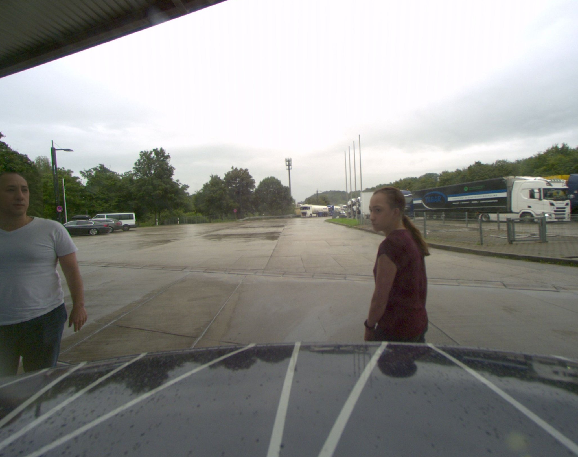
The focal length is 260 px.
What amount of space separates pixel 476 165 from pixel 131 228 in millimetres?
62473

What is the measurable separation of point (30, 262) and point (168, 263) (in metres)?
7.85

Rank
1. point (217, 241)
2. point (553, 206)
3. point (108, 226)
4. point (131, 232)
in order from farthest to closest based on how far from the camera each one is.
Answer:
point (131, 232) → point (108, 226) → point (553, 206) → point (217, 241)

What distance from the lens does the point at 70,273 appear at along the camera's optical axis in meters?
8.17

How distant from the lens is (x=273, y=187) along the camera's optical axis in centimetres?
6459

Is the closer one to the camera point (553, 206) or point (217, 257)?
point (217, 257)

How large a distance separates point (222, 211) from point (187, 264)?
4811 cm

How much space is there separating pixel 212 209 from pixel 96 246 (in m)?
40.6

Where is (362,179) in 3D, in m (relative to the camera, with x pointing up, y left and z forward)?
(5.60, -8.25, 28.50)

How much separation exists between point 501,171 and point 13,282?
60564 millimetres

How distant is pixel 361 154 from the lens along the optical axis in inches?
1112

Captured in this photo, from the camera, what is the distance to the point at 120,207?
4198 cm

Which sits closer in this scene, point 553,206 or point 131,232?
point 553,206

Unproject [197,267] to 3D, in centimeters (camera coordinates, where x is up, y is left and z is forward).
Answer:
(-119, 285, 816)

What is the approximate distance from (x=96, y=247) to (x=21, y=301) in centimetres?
1568

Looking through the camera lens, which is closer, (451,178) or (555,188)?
(555,188)

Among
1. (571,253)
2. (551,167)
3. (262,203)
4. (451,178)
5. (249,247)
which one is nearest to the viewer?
(571,253)

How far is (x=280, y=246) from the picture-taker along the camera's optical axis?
12654 millimetres

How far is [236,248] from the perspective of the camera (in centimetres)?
1202

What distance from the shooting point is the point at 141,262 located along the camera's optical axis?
9314 mm

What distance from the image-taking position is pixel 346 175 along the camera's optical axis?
35.9 metres

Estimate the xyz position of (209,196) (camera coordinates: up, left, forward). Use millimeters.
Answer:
(6840, 16714, 54475)

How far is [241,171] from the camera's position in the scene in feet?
206
